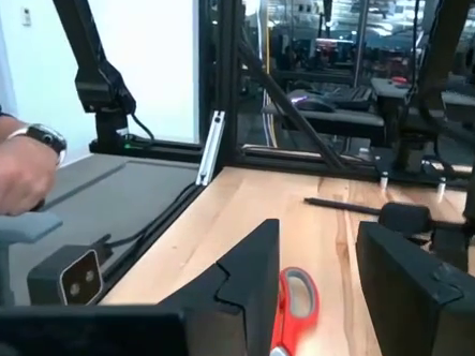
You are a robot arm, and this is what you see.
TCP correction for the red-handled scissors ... 0.7 centimeters to the left and 16.2 centimeters down
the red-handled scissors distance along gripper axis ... 13.1 centimeters
